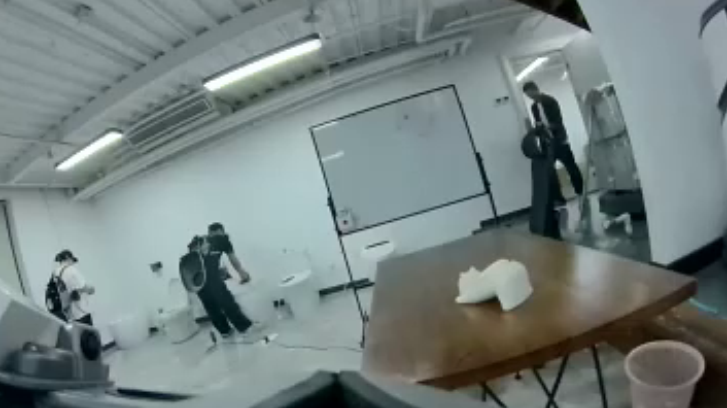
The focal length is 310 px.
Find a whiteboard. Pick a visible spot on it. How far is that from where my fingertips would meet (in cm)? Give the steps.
Where the fingertips would meet: at (319, 365), depth ≈ 10.7 cm
Whiteboard: at (392, 159), depth ≈ 235.1 cm
Forward = object depth - fingertip depth = 235.1 - 10.7 = 224.4 cm
Right of the fingertips ≈ 41.7 cm
Down from the fingertips ≈ -50.7 cm
Total distance = √(forward² + right² + down²) = √(224.4² + 41.7² + (-50.7)²) = 233.8 cm
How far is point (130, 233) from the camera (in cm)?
427.9
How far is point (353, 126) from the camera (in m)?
2.38
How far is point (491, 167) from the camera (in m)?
3.68
